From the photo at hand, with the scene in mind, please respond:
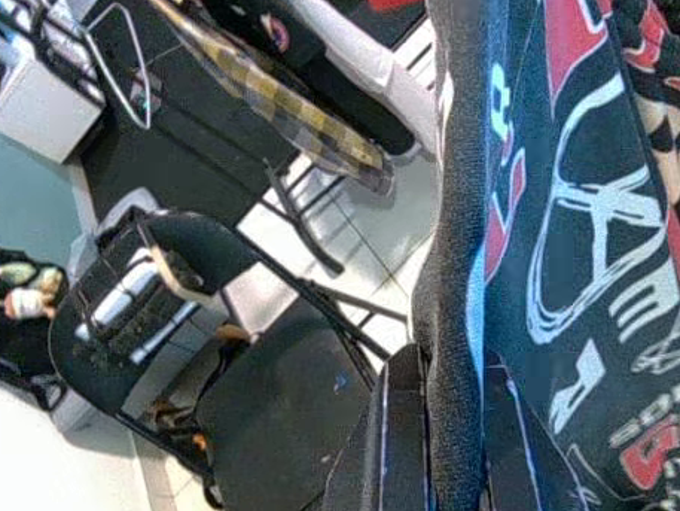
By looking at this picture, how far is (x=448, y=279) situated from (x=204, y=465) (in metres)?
1.090

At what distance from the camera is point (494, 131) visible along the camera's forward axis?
86 mm

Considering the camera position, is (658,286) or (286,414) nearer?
(658,286)

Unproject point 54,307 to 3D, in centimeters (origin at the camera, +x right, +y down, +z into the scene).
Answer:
(-64.1, 11.8, 139.6)

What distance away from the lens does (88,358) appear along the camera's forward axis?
0.974 m

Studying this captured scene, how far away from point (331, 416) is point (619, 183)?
33.56 inches

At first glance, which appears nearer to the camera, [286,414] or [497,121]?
[497,121]

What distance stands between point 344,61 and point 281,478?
814 millimetres

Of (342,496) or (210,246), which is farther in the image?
(210,246)

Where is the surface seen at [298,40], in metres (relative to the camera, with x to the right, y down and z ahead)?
(-0.080, -0.417, 1.196)

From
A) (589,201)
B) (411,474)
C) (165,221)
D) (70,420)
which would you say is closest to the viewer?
(411,474)

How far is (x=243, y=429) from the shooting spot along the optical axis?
105.8 centimetres

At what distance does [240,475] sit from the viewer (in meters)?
1.018

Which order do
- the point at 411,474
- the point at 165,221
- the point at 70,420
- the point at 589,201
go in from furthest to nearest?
1. the point at 70,420
2. the point at 165,221
3. the point at 589,201
4. the point at 411,474

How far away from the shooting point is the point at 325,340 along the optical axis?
1.036m

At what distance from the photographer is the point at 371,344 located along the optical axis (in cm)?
104.0

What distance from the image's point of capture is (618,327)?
172 millimetres

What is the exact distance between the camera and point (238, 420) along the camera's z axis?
1.075 metres

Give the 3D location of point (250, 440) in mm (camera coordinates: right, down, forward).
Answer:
(-153, 319, 1038)

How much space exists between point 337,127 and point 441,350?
50.00 inches

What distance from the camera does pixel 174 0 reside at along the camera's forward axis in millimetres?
1160

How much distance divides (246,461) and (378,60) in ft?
2.692
